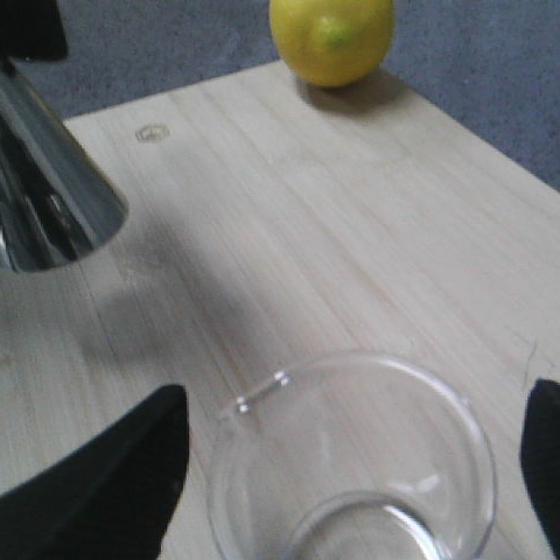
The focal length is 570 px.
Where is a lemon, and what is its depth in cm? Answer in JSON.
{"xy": [333, 41], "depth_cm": 27.1}
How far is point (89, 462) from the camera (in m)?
0.083
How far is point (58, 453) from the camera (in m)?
0.172
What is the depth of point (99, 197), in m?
0.169
